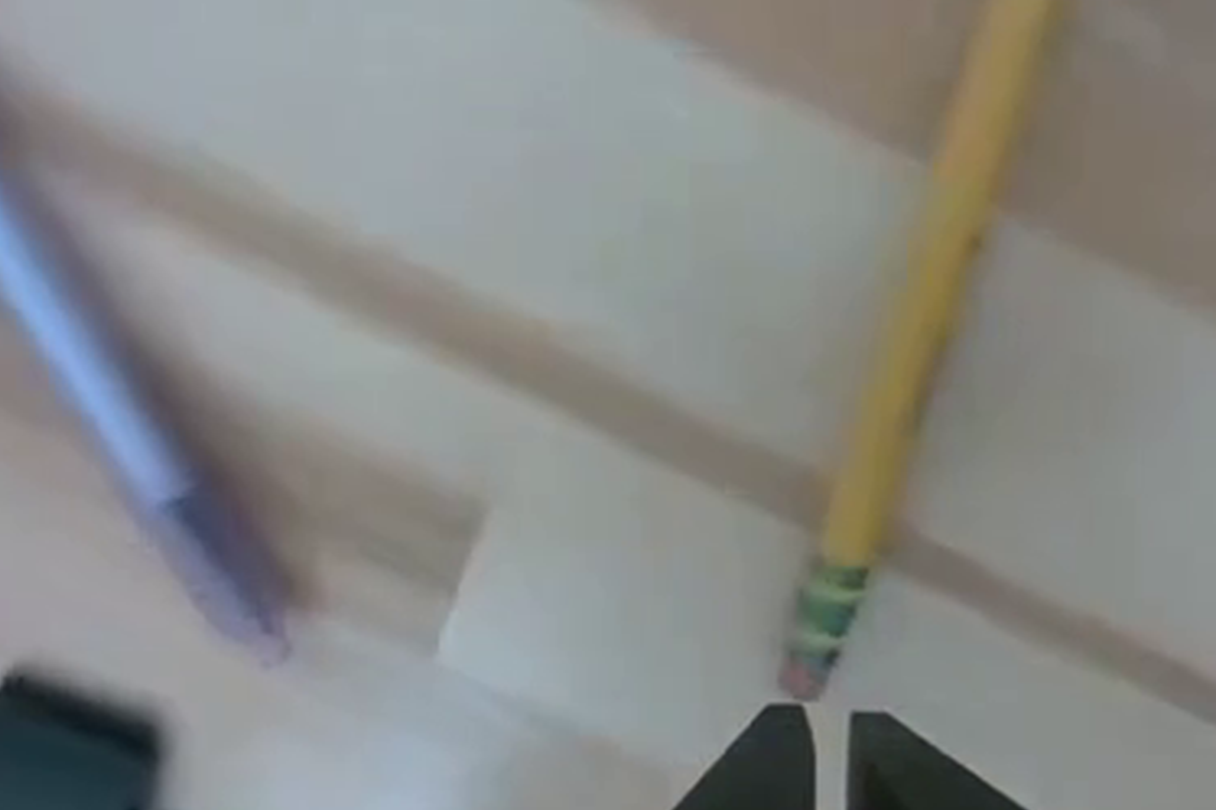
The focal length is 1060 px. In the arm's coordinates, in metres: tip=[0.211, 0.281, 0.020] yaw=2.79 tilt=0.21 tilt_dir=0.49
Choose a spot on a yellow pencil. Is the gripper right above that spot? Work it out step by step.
Yellow pencil: at (928, 317)
Where the gripper would land: (844, 614)
Gap right in the picture ~ 0.006 m
Gap up in the picture ~ 0.038 m
Picture right, in the arm's axes = (cos(yaw), sin(yaw)) = (cos(2.79), sin(2.79)) = (-0.939, 0.344)
Picture up, in the arm's axes = (-sin(yaw), cos(yaw)) = (-0.344, -0.939)
Move = gap right * picture right + gap up * picture up = 0.006 * (-0.939, 0.344) + 0.038 * (-0.344, -0.939) = (-0.019, -0.034) m
New position = tip + move = (0.211, 0.281) + (-0.019, -0.034) = (0.192, 0.247) m
Distance to move = sqrt((-0.019)**2 + (-0.034)**2) = 0.039 m
Lined up (within 0.02 m)? 0.039 >= 0.02, so no
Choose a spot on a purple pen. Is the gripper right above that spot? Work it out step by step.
Purple pen: at (14, 284)
Where the gripper would land: (844, 614)
Gap right in the picture ~ -0.105 m
Gap up in the picture ~ 0.035 m
Picture right, in the arm's axes = (cos(yaw), sin(yaw)) = (cos(2.79), sin(2.79)) = (-0.939, 0.344)
Picture up, in the arm's axes = (-sin(yaw), cos(yaw)) = (-0.344, -0.939)
Move = gap right * picture right + gap up * picture up = -0.105 * (-0.939, 0.344) + 0.035 * (-0.344, -0.939) = (0.087, -0.069) m
New position = tip + move = (0.211, 0.281) + (0.087, -0.069) = (0.298, 0.212) m
Distance to move = sqrt(0.087**2 + (-0.069)**2) = 0.111 m
Lined up (within 0.02 m)? 0.111 >= 0.02, so no
